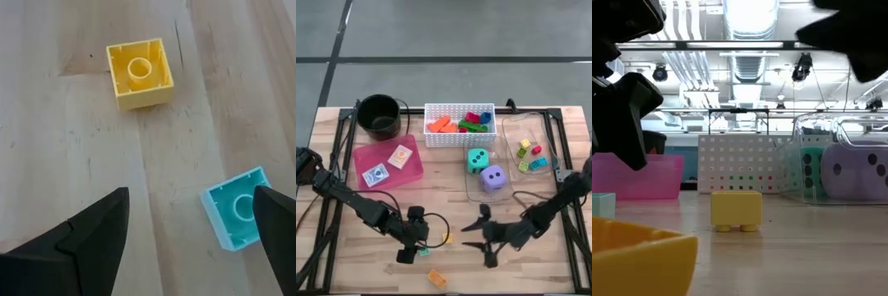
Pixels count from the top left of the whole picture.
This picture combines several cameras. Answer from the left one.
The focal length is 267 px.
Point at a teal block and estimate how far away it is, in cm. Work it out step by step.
Location: (234, 211)
Edge pixels: (229, 179), (256, 241)
Size in pixels = sqrt((256 - 229)^2 + (241 - 179)^2) = 68 px
Actual size ≈ 3.2 cm
Depth = focal length * actual size / size in pixels = 267 * 3.2 / 68 = 12.6 cm
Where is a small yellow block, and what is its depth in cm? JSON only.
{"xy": [141, 74], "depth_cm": 15.0}
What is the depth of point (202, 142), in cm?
16.1
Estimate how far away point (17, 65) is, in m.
0.164
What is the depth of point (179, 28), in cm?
18.1
